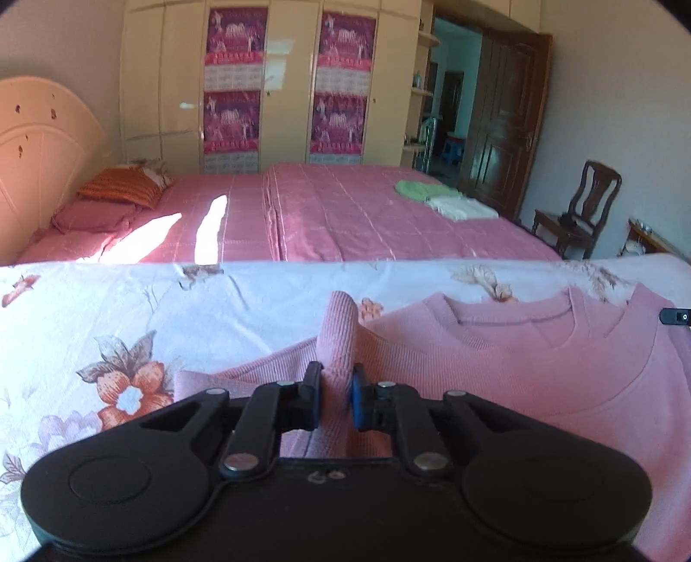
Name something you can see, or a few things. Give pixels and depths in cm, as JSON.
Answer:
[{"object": "wooden chair", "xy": [579, 212], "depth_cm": 195.0}, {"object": "white floral bedsheet", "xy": [129, 311], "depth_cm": 20.1}, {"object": "pink quilted bed", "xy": [345, 215], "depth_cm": 103.8}, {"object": "small pink knit sweater", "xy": [518, 371], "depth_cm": 19.7}]

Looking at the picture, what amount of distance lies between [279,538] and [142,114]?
2.33 meters

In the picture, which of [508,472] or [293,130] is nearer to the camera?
[508,472]

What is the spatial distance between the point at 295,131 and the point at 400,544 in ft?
7.45

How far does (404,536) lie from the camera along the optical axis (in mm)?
42

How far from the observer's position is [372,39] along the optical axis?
1691 millimetres

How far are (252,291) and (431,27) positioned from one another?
2.97 meters

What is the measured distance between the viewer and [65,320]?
0.588 feet

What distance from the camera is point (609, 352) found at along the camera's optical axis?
0.22 meters

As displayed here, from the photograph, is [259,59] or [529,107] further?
[529,107]

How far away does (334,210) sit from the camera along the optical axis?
3.494 ft

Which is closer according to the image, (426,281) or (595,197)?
(426,281)

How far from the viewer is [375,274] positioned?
0.904ft

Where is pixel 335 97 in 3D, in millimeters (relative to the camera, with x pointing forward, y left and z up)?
(1907, 18, 1344)

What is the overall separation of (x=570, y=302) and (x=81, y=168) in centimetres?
176.8

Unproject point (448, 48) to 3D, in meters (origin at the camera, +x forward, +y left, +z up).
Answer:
(4.344, -2.029, 4.487)

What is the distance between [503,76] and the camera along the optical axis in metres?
2.21

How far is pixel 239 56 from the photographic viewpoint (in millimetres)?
1562
